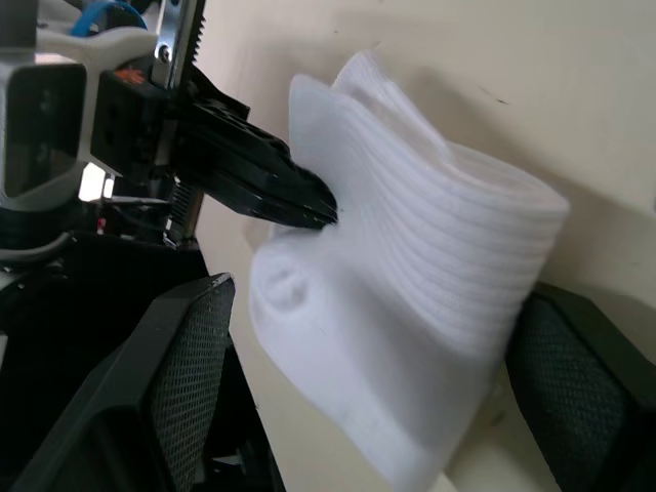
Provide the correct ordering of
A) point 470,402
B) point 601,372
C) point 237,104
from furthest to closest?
point 237,104
point 470,402
point 601,372

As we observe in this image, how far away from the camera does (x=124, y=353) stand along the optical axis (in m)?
0.064

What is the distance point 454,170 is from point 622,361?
4.3 centimetres

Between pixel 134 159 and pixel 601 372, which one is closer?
pixel 601 372

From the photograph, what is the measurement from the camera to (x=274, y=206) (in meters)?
0.147

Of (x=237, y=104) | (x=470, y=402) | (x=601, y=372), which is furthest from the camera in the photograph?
(x=237, y=104)

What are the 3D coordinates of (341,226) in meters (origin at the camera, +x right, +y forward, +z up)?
(0.005, 0.131, 0.006)

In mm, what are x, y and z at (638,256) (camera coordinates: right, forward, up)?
(58, 73, -2)

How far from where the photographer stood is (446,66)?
11.7cm

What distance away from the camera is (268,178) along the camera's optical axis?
145mm

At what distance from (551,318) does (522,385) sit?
0.016 meters

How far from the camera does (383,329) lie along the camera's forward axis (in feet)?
0.308

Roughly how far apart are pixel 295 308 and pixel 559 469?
0.258 ft

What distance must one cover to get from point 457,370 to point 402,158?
0.047 meters

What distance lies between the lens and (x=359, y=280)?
0.353ft

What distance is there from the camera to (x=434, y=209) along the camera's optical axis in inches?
3.20

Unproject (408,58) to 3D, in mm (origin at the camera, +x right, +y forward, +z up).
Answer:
(27, 132, 61)

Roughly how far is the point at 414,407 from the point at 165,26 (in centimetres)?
14.1

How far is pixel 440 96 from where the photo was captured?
0.118 meters

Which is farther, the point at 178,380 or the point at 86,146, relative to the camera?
the point at 86,146

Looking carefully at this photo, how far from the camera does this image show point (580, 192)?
81mm

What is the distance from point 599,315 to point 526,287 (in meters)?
0.013

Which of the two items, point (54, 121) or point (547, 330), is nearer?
point (547, 330)
